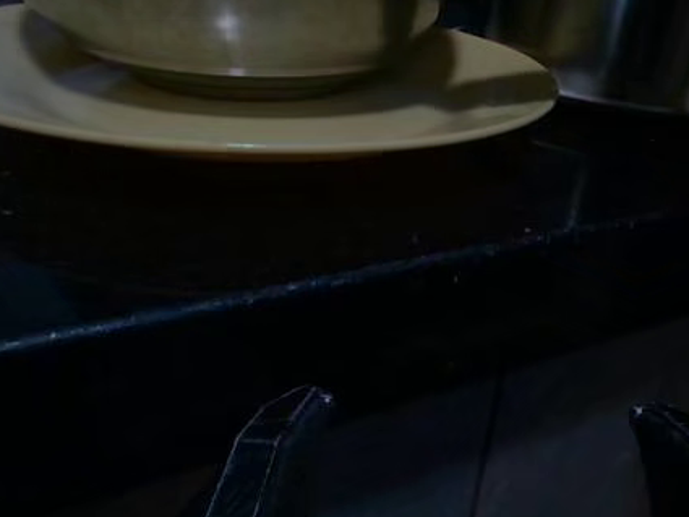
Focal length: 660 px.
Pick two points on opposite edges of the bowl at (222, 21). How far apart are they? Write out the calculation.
Real size ≈ 13.4 cm
Edge pixels: (52, 21), (435, 21)
Size in pixels = 435 - 52 = 383 px
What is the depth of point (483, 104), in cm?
25.5
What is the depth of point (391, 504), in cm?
25.7
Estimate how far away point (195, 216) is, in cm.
18.2
